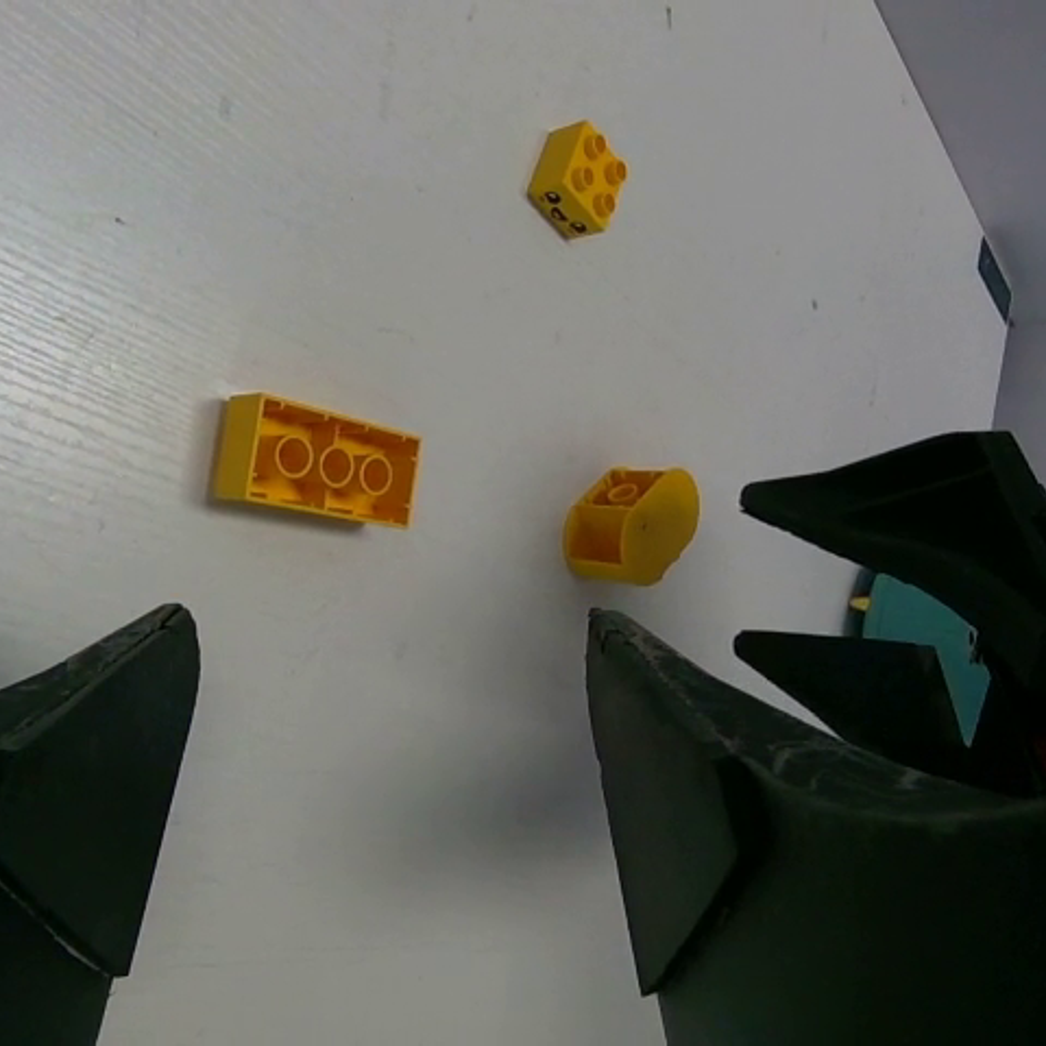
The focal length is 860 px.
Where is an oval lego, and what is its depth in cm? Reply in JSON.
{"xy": [630, 526], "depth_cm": 35.9}
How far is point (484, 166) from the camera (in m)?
0.331
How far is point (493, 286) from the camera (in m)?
0.339
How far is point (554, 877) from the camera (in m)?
0.392
